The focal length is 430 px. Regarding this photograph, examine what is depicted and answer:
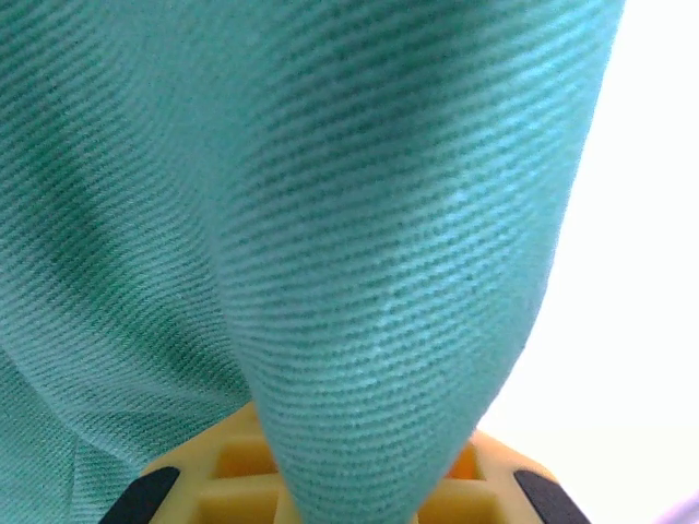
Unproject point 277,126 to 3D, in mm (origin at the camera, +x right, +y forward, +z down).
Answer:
(-7, 48, -16)

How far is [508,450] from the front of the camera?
0.070 metres

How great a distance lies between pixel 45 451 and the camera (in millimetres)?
109

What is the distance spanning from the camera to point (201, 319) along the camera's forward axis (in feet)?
0.293

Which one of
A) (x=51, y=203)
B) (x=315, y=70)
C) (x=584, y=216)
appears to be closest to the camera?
(x=315, y=70)

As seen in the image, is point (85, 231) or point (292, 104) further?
point (85, 231)

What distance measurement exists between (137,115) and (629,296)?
0.432ft

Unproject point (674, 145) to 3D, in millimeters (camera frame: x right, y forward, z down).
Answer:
(84, 108, -30)

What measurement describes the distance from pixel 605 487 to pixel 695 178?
0.107 m

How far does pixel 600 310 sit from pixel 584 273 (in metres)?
0.014

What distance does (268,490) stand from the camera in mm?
59

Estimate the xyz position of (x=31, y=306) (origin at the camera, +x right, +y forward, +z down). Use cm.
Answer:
(-5.9, 8.1, 0.8)

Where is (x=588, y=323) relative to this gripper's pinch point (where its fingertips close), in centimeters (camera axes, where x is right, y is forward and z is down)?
(7.1, 3.2, -1.7)

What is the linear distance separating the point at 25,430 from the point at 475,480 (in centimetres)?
11.0

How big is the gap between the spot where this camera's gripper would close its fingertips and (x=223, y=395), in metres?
0.029

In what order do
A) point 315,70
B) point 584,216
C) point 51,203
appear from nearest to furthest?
point 315,70, point 51,203, point 584,216

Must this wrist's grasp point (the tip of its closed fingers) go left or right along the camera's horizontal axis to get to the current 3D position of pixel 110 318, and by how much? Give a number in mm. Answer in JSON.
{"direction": "left", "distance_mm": 48}

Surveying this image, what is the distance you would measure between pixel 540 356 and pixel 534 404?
0.018 metres

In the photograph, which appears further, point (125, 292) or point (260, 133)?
point (125, 292)

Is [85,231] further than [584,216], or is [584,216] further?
[584,216]

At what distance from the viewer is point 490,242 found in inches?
1.91

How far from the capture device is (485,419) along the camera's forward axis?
0.450 ft

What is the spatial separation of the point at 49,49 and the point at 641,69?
123mm

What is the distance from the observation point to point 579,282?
0.121 metres

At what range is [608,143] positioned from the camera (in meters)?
0.107

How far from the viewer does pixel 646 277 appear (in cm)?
12.0

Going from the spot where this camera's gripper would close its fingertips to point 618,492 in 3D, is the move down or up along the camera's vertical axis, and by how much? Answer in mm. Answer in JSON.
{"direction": "down", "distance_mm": 46}
